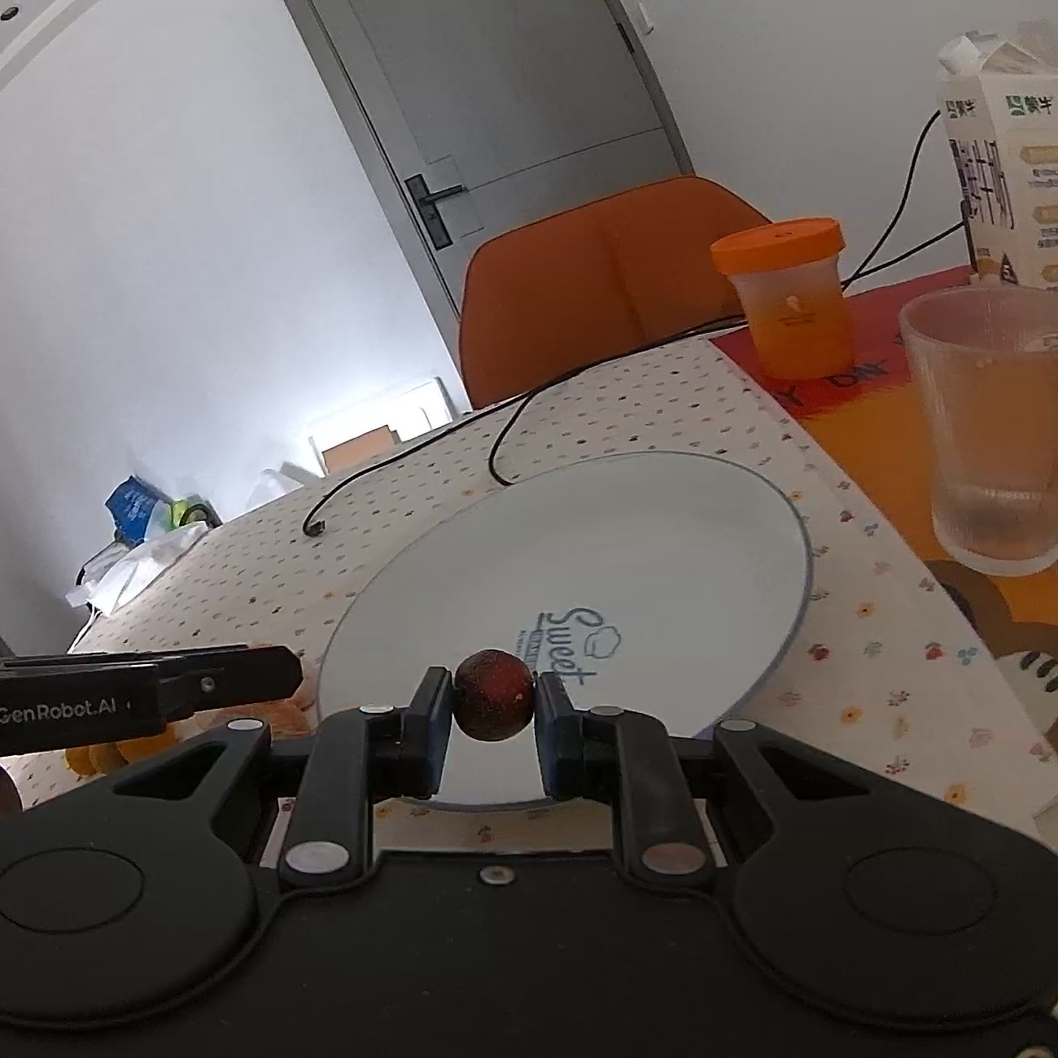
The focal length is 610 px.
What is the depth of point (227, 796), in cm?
6.7
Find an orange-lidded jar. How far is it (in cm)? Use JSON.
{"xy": [780, 269], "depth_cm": 35.3}
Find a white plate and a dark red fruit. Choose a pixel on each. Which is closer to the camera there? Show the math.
White plate: pixel (653, 578), depth ≈ 26.8 cm
Dark red fruit: pixel (496, 684), depth ≈ 12.5 cm
Comparison: 12.5 < 26.8
Answer: dark red fruit
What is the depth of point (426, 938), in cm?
4.6
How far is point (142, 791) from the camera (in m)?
0.07
